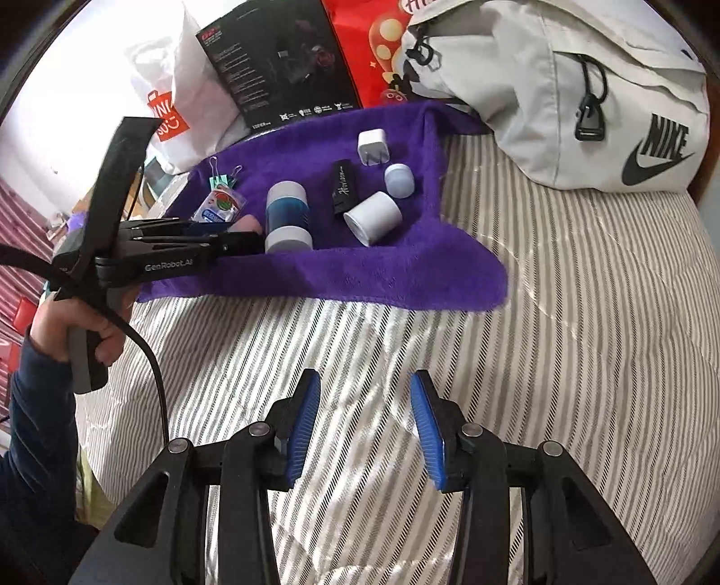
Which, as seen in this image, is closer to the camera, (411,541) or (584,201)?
(411,541)

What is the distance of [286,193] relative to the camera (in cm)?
20.4

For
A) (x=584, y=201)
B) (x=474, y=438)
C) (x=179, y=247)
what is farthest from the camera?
(x=584, y=201)

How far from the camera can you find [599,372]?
120 millimetres

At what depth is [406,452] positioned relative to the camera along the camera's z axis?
0.135 meters

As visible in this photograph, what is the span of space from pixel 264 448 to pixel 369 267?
0.369 feet

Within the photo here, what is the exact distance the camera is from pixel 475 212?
195mm

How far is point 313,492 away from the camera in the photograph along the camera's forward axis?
0.135m

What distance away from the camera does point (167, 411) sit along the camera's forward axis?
0.613 feet

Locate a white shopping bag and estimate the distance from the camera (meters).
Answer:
(180, 104), 0.270 meters

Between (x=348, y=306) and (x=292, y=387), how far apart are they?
6.6 centimetres

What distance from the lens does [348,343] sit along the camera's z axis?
0.572 ft

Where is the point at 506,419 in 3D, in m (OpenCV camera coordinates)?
(0.077, 0.062, 0.128)

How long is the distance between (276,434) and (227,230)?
8.64 inches

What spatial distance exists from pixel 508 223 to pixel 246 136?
18.13 inches

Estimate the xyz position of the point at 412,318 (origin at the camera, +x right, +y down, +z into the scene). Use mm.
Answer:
(29, 8, 170)

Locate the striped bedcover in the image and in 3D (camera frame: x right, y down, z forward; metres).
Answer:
(563, 338), at (0.121, 0.020, 0.137)

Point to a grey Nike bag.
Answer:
[585,90]

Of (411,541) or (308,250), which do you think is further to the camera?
(308,250)

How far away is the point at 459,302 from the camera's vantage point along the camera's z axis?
0.158 m
